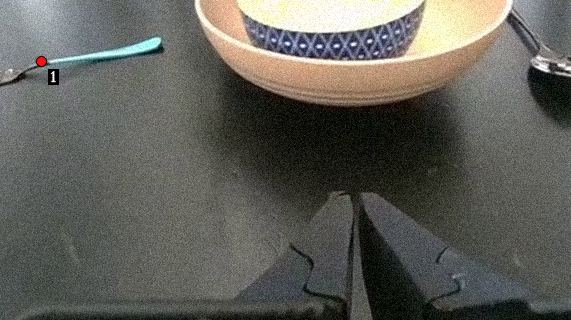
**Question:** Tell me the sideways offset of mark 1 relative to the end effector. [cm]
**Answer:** left by 26.3 cm

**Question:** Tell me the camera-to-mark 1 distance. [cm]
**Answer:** about 38.1 cm

